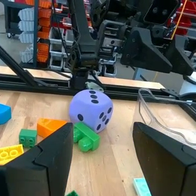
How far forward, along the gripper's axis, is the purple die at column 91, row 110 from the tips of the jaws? Approx. 25.1 centimeters
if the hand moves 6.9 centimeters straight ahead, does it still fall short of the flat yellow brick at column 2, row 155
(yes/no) Yes
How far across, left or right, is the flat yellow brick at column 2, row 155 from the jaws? Left: 15.4 centimeters
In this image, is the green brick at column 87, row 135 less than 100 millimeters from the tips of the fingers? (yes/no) No
